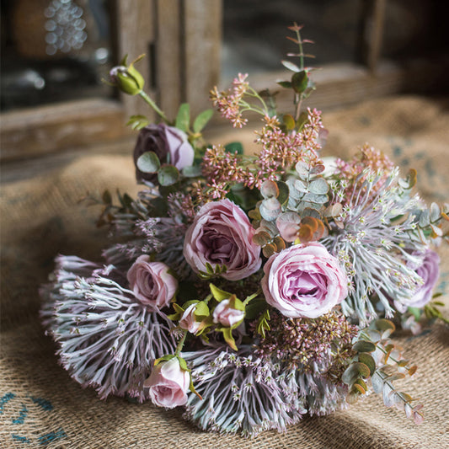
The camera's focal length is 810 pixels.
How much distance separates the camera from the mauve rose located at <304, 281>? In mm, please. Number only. 601
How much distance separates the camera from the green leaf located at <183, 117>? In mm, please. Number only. 729
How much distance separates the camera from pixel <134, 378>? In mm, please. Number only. 653
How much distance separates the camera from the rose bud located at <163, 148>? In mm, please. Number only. 703
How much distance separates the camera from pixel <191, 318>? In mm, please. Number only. 591
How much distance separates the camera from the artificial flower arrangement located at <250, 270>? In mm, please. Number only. 619
